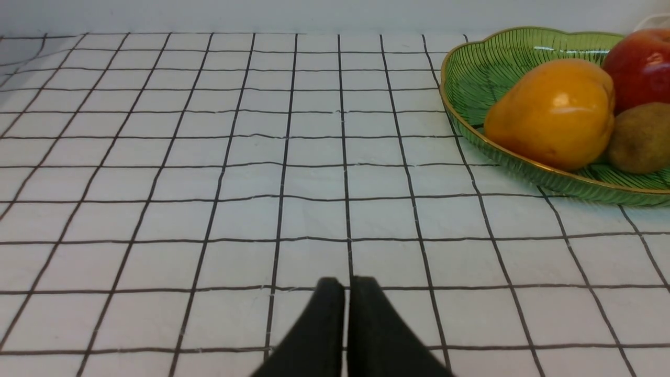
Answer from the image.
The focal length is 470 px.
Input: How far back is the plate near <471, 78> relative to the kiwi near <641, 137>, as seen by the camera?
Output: approximately 4.3 inches
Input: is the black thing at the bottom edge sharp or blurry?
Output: Blurry, out of focus
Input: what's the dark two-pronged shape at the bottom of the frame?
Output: It's the tips of the robot's gripper.
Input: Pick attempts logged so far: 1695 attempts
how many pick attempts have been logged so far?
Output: 1695 pick attempts have been logged so far.
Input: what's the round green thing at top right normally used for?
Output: It's normally used to hold or serve food.
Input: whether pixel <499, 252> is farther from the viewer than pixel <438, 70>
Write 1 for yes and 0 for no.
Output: 0
